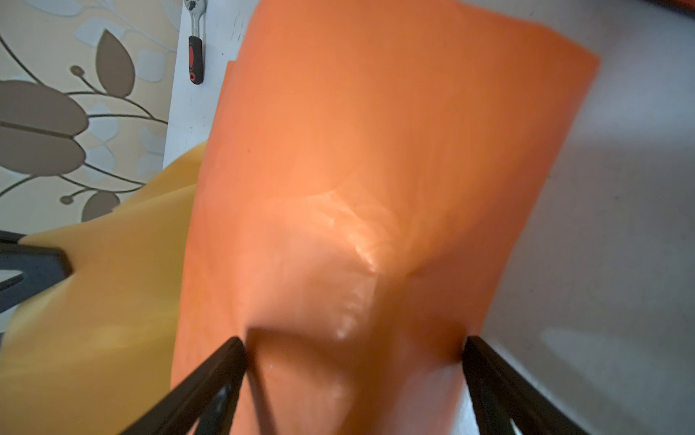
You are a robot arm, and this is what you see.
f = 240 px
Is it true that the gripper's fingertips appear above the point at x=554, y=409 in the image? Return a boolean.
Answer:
true
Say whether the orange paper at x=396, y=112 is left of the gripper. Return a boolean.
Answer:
false
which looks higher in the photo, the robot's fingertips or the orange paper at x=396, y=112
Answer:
the orange paper at x=396, y=112
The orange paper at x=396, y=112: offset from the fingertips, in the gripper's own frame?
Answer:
right 0.5 inches, up 3.2 inches and forward 0.2 inches
